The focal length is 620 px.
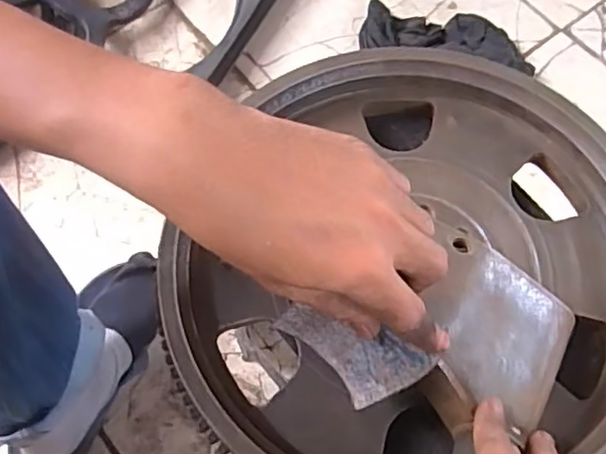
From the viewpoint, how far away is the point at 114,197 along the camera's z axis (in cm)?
78.6

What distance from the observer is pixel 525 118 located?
439 millimetres

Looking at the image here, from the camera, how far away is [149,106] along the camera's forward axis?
0.766 feet

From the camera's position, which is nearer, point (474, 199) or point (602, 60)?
point (474, 199)

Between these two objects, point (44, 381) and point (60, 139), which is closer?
point (60, 139)

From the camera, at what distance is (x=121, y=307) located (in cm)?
67.5

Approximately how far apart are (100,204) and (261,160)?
59.5 cm

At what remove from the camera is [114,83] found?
9.37 inches

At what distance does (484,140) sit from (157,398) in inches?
17.59

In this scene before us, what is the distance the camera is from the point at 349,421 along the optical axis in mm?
361

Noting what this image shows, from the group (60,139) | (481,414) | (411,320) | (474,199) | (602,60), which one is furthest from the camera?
(602,60)

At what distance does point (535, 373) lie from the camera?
0.342m

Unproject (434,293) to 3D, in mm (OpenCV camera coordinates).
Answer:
(77, 39, 360)

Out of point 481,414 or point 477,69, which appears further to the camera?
point 477,69

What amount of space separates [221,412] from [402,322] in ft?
0.421

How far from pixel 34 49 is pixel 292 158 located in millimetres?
106

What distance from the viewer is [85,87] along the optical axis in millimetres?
236

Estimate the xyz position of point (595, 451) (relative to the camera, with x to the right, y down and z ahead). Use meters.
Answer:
(0.159, 0.122, 0.330)

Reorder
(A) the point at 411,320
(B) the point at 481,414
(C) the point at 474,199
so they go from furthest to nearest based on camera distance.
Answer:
(C) the point at 474,199 > (B) the point at 481,414 > (A) the point at 411,320

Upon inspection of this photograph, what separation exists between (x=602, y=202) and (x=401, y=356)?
0.650 feet

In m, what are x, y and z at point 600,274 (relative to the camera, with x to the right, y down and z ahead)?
(0.193, 0.031, 0.398)

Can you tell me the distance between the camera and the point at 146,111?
233mm

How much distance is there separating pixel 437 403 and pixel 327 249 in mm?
139
